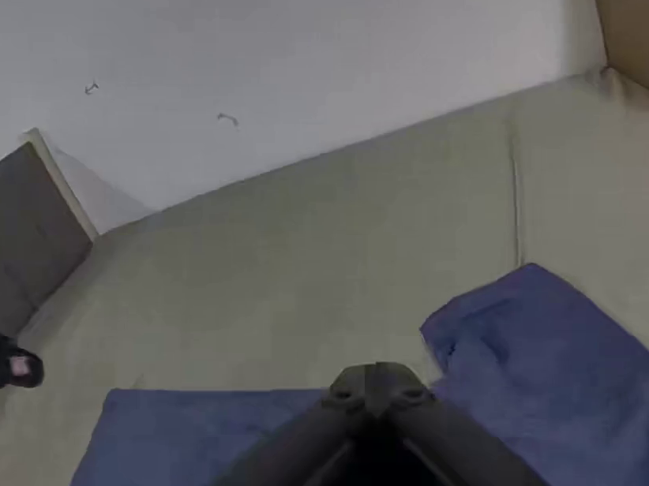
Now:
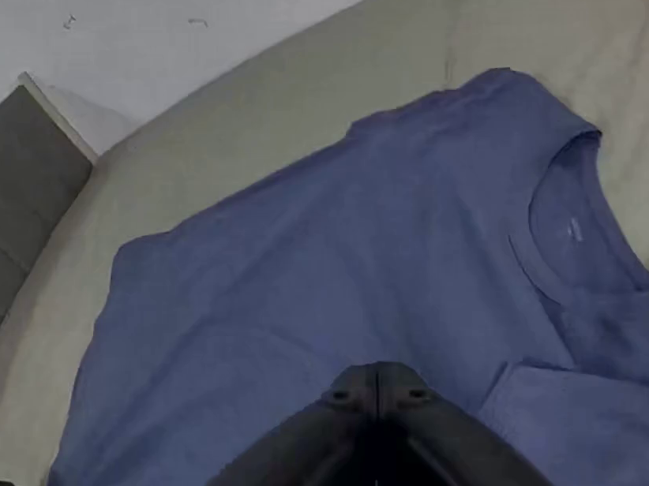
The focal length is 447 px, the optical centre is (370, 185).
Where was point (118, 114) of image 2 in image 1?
[127, 195]
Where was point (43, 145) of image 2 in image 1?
[42, 211]
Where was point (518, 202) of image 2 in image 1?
[610, 450]
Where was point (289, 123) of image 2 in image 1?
[323, 272]
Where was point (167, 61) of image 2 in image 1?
[188, 153]
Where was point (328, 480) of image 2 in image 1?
on the gripper
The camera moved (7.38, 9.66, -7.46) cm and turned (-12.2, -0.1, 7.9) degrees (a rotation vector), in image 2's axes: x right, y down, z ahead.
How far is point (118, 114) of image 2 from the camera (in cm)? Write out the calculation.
Match in image 1: (127, 195)
Lens distortion: too large to triangulate
Depth ≈ 123.7 cm
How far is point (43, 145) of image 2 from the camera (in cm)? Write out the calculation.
Match in image 1: (42, 211)
Lens distortion: too large to triangulate
Depth ≈ 109.4 cm
